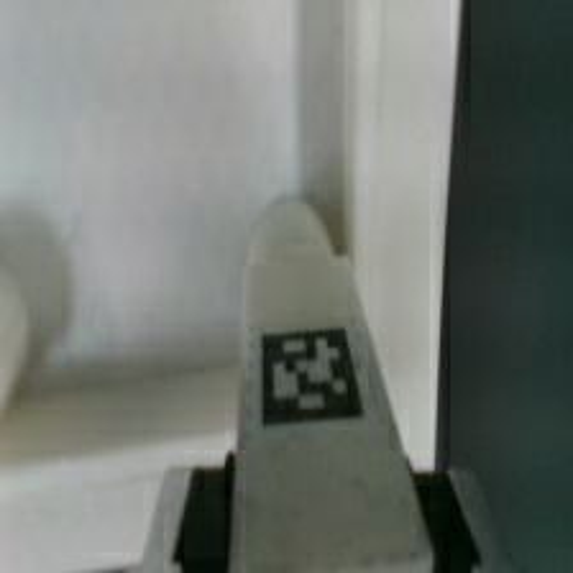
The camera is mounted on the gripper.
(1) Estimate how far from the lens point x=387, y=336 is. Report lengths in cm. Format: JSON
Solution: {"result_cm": 12.8}
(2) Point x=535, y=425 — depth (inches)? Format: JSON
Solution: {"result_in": 6.8}
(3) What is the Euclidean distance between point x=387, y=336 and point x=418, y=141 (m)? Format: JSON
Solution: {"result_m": 0.035}
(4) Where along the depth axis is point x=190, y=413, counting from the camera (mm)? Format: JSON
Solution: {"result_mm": 143}
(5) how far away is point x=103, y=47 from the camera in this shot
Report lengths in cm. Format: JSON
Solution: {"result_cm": 13.1}
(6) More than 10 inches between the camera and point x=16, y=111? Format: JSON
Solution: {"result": false}
